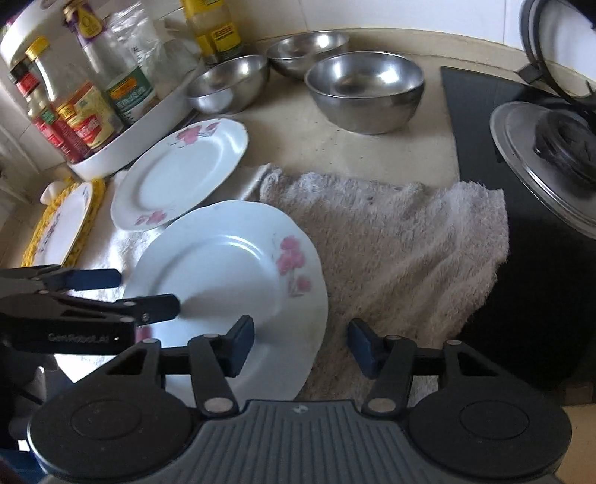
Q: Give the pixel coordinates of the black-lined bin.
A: I can't tell, because I don't see any black-lined bin.
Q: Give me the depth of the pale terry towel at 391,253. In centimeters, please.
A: Around 18.0 centimetres
